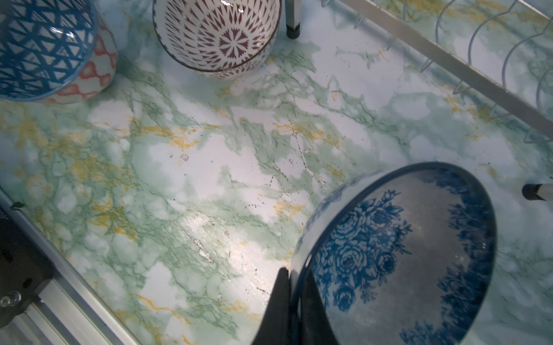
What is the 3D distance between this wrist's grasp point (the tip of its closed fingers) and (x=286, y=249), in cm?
11.3

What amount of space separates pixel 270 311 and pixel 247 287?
152 millimetres

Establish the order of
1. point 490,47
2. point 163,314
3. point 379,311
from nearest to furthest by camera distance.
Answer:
1. point 379,311
2. point 163,314
3. point 490,47

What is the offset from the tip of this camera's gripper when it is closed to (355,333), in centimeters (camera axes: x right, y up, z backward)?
(4.1, -4.5, -2.4)

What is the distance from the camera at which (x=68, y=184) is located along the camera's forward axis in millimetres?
210

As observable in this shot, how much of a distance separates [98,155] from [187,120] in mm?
105

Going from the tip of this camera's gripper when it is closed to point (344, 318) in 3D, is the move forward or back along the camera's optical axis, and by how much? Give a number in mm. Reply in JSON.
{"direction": "forward", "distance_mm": 26}

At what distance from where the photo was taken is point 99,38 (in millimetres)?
179

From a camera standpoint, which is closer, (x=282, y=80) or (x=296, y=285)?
(x=296, y=285)

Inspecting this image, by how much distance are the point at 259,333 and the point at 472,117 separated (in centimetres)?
29.3

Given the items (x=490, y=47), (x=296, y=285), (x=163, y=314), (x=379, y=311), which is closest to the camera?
(x=296, y=285)

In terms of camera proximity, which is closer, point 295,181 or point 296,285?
point 296,285

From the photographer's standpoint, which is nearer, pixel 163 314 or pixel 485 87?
pixel 485 87

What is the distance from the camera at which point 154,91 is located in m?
0.22

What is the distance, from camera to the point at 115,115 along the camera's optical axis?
219mm

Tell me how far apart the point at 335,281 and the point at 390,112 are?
18.3cm

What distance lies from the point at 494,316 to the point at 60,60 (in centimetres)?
52.9

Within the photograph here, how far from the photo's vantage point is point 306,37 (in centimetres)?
23.0

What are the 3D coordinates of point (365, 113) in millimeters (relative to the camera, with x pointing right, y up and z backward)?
(89, 60, -221)

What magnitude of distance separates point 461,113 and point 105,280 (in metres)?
0.42

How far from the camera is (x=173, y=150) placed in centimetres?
21.5

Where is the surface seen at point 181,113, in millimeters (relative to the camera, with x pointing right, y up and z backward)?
(-120, 59, -219)

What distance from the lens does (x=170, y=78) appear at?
224mm

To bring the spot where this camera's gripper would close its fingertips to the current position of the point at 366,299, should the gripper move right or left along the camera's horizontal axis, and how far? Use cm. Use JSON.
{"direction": "right", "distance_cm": 5.3}

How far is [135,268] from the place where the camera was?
201 millimetres

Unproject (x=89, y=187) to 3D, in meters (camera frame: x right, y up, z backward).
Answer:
(-0.216, -0.019, -0.210)

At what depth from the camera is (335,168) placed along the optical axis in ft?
0.70
